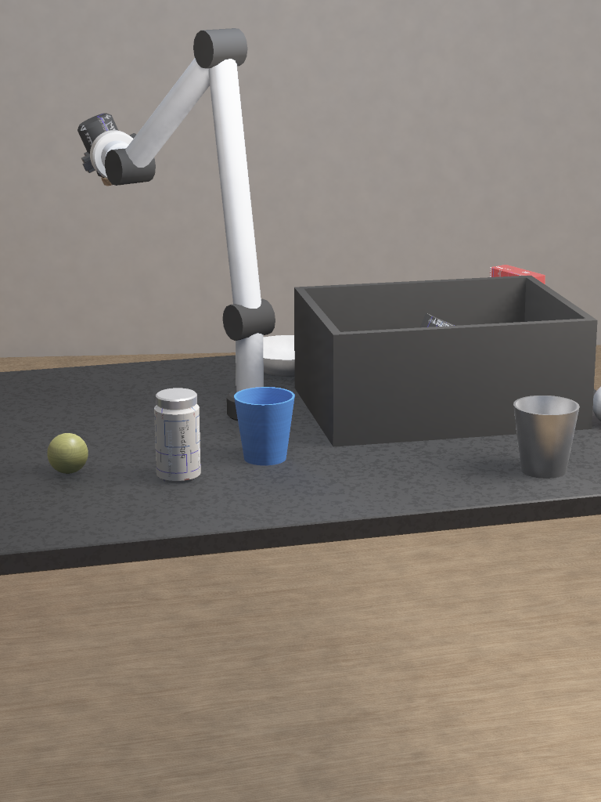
(1) camera to pixel <484, 319> distance pls
Solution: Approx. 2.65 m
(2) the depth at the jar at pixel <177, 435>?
Solution: Approx. 2.18 m
(3) I'm trying to tell which is farther from the camera, pixel <146, 754> or the cup at pixel <545, 434>.
Solution: Pixel <146, 754>
